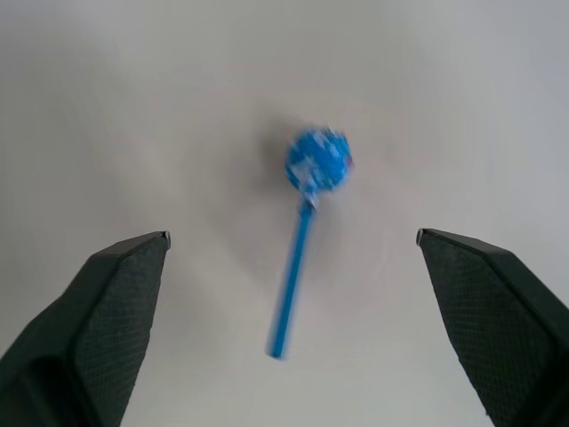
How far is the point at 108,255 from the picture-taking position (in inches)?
3.05

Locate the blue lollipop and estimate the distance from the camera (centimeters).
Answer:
[313,179], 13.1 centimeters

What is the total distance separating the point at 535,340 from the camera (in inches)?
2.36

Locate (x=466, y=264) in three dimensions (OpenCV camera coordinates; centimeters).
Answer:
(4.3, 1.2, 8.0)

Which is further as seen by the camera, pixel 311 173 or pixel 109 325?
pixel 311 173

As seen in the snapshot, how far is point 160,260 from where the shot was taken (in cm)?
9.8

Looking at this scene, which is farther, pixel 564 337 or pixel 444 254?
pixel 444 254

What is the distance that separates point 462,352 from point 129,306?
0.248 ft

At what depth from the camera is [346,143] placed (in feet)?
0.442

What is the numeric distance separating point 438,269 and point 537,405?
0.124ft

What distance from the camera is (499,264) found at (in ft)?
0.235

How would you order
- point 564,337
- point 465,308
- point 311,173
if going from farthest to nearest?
point 311,173
point 465,308
point 564,337

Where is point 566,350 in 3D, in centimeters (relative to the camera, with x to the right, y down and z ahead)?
(4.6, 2.2, 5.5)

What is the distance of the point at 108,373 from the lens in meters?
0.064

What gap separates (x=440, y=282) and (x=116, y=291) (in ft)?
0.258

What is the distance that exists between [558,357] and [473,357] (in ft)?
0.072

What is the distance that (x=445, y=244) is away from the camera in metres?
0.089

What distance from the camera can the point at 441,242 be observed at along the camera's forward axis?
0.302 feet
